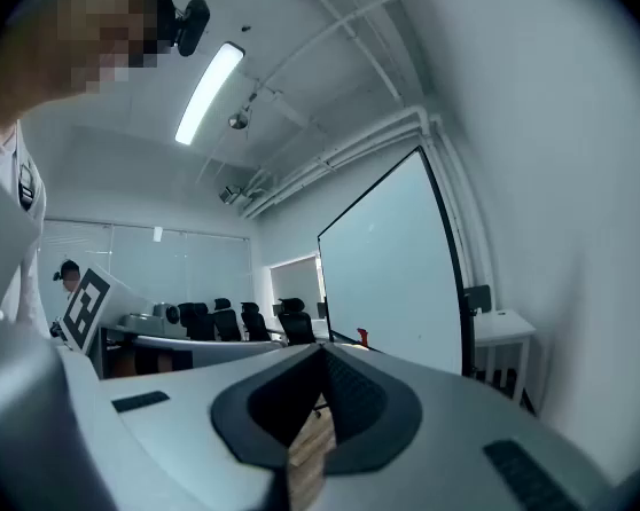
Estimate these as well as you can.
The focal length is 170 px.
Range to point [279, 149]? 277 cm
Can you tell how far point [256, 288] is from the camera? 327 cm
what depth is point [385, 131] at 173 cm
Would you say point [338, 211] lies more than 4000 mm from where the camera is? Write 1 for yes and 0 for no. 0
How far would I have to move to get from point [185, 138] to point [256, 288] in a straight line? 270 cm
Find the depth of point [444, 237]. 53 cm
